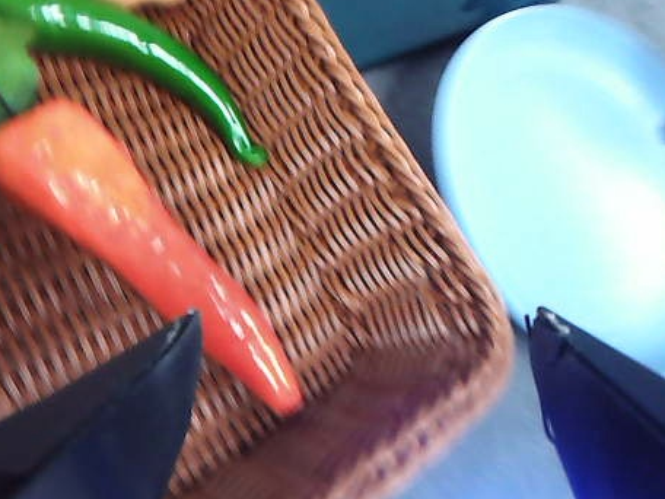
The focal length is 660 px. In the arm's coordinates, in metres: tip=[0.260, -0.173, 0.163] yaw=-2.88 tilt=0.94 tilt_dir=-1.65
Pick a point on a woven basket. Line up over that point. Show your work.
Woven basket: at (372, 226)
Spot straight below the gripper: (212, 441)
Offset right in the picture ≈ 0.051 m
Offset up in the picture ≈ 0.084 m
Picture right, in the arm's axes = (cos(yaw), sin(yaw)) = (cos(-2.88), sin(-2.88)) = (-0.966, -0.259)
Picture up, in the arm's axes = (-sin(yaw), cos(yaw)) = (0.259, -0.966)
Move = offset right × picture right + offset up × picture up = 0.051 × (-0.966, -0.259) + 0.084 × (0.259, -0.966) = (-0.028, -0.094) m
New position = tip + move = (0.260, -0.173) + (-0.028, -0.094) = (0.232, -0.267) m
Distance to move = √((-0.028)² + (-0.094)²) = 0.098 m
Lined up to begin with (within 0.02 m)? 0.098 ≥ 0.02, so no
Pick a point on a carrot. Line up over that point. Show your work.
Carrot: at (124, 234)
Spot straight below the gripper: (212, 441)
Offset right in the picture ≈ -0.045 m
Offset up in the picture ≈ 0.061 m
Picture right, in the arm's axes = (cos(yaw), sin(yaw)) = (cos(-2.88), sin(-2.88)) = (-0.966, -0.259)
Picture up, in the arm's axes = (-sin(yaw), cos(yaw)) = (0.259, -0.966)
Move = offset right × picture right + offset up × picture up = -0.045 × (-0.966, -0.259) + 0.061 × (0.259, -0.966) = (0.059, -0.047) m
New position = tip + move = (0.260, -0.173) + (0.059, -0.047) = (0.319, -0.220) m
Distance to move = √(0.059² + (-0.047)²) = 0.075 m
Lined up to begin with (within 0.02 m)? 0.075 ≥ 0.02, so no
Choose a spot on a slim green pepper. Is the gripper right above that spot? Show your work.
Slim green pepper: at (140, 44)
Spot straight below the gripper: (212, 441)
Offset right in the picture ≈ -0.052 m
Offset up in the picture ≈ 0.144 m
Picture right, in the arm's axes = (cos(yaw), sin(yaw)) = (cos(-2.88), sin(-2.88)) = (-0.966, -0.259)
Picture up, in the arm's axes = (-sin(yaw), cos(yaw)) = (0.259, -0.966)
Move = offset right × picture right + offset up × picture up = -0.052 × (-0.966, -0.259) + 0.144 × (0.259, -0.966) = (0.088, -0.126) m
New position = tip + move = (0.260, -0.173) + (0.088, -0.126) = (0.348, -0.299) m
Distance to move = √(0.088² + (-0.126)²) = 0.154 m
Lined up (within 0.02 m)? 0.154 ≥ 0.02, so no
